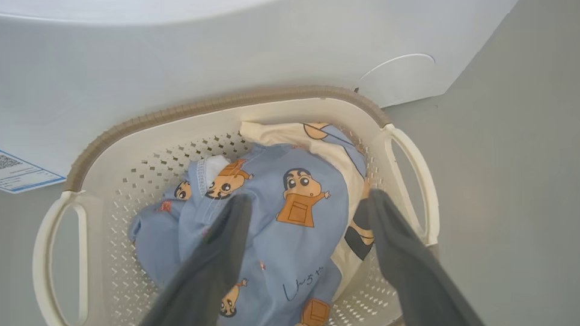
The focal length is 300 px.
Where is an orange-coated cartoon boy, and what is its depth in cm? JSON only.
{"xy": [303, 193], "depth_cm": 24.9}
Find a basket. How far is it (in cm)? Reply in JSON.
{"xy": [129, 165], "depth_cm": 28.3}
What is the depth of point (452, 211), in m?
0.386
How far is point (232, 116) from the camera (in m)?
0.290
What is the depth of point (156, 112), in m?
0.274
